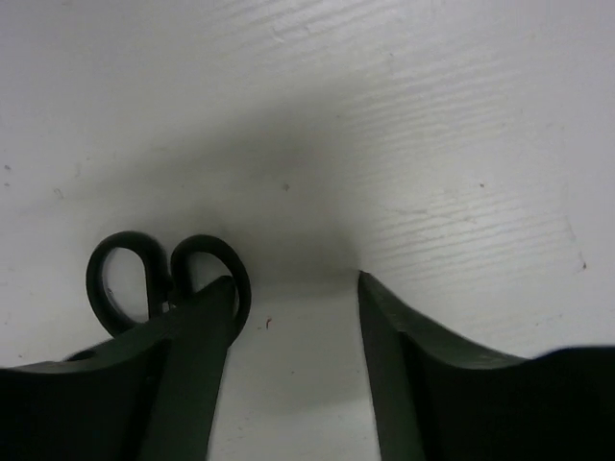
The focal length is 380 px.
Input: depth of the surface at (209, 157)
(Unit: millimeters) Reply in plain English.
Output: From where the picture was taken, the surface at (209, 157) is about 136 millimeters away.
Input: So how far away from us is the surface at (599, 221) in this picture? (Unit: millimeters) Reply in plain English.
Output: Relative to the camera, the surface at (599, 221) sits at a depth of 147 millimeters.
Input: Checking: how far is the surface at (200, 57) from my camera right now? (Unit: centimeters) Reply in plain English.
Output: The range from the camera to the surface at (200, 57) is 12.3 centimeters.
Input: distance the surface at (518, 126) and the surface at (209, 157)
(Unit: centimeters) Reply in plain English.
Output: Measured point to point, the surface at (518, 126) and the surface at (209, 157) are 11.0 centimeters apart.
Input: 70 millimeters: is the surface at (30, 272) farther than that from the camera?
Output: Yep
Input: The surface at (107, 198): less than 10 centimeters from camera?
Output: Nope
